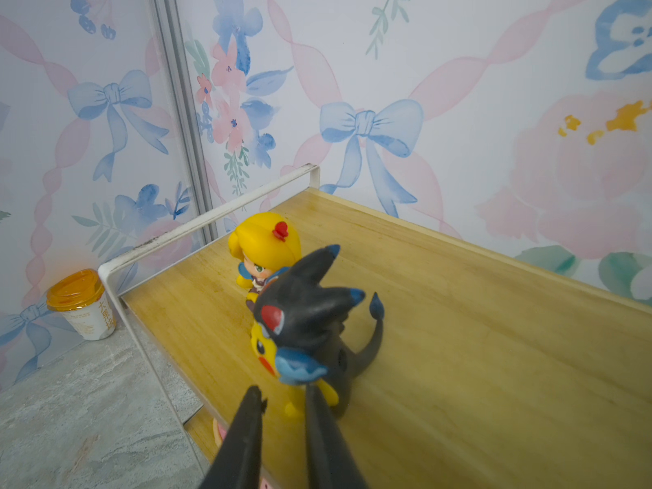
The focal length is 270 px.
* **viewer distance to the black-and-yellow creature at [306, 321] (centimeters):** 9.0
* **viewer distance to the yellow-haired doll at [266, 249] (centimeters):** 12.4
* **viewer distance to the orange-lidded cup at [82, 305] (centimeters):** 42.5
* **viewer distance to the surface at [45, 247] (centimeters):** 41.6
